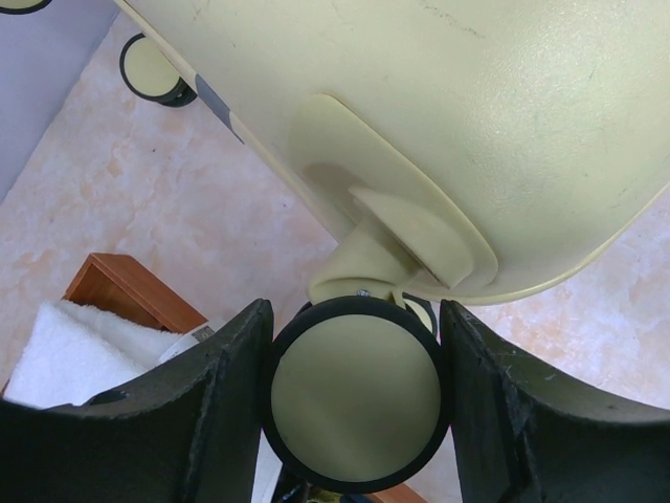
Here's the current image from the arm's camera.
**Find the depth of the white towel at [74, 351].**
about 0.335 m

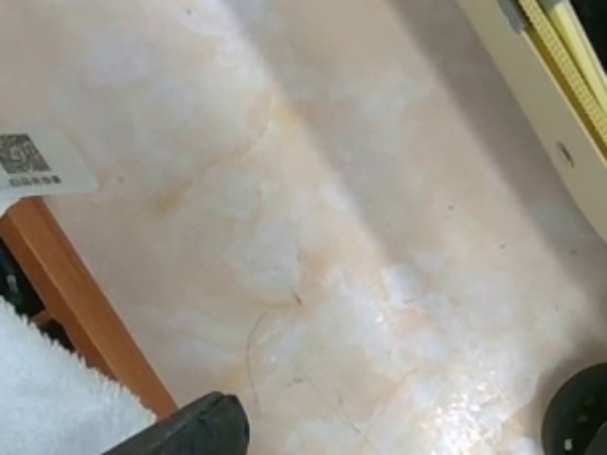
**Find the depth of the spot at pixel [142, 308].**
about 0.339 m

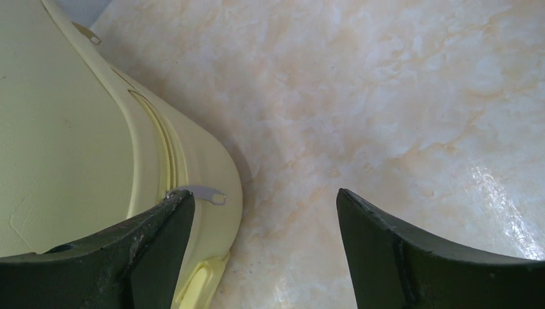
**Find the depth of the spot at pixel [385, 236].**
about 0.089 m

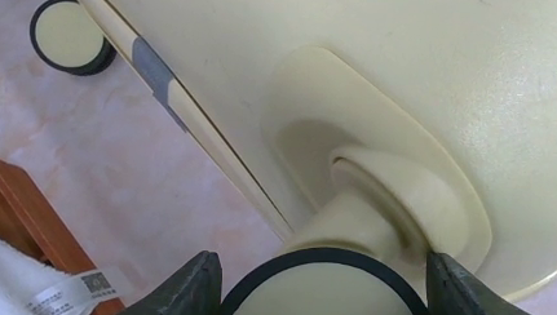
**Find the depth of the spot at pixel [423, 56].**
about 0.142 m

